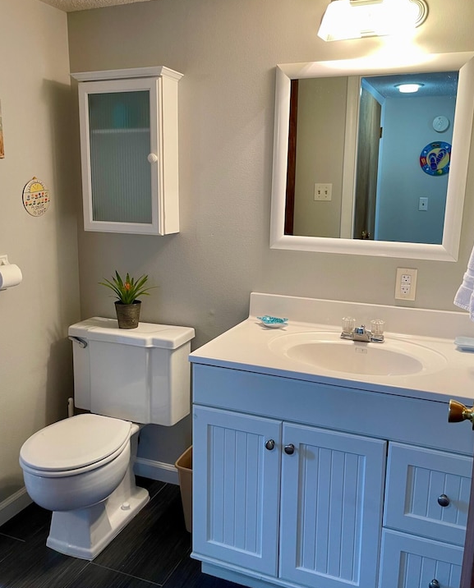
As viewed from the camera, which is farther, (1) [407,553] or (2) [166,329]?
(2) [166,329]

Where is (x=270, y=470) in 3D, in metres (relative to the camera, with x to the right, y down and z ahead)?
(0.11, 0.56, 1.71)

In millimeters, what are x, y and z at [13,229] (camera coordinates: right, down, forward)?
(-899, -259, 2165)

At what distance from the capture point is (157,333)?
88.1 inches

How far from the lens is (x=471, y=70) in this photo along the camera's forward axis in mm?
1776

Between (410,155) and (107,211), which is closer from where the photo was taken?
(410,155)

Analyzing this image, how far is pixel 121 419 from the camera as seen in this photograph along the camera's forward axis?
2.29 meters

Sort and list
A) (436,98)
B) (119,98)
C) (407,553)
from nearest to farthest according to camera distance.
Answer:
(407,553)
(436,98)
(119,98)

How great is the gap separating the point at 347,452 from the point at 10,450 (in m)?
1.43

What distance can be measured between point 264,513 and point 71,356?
4.15 feet

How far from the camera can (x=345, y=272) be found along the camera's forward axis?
2070 mm

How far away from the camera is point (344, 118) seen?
2.00 meters

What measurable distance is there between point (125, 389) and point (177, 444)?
16.1 inches

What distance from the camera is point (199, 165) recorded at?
2.23 metres

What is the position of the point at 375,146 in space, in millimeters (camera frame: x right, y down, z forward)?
(496, -527, 1948)

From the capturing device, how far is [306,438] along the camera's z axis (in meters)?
1.64

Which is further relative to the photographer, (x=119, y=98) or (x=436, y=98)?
(x=119, y=98)

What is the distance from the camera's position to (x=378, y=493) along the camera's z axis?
5.14 ft

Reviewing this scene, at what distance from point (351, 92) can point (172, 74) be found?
2.27 ft

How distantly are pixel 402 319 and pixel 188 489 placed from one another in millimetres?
1046

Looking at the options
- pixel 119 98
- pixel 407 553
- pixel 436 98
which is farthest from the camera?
pixel 119 98

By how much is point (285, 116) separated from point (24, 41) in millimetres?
1083

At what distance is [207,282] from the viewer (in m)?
2.30
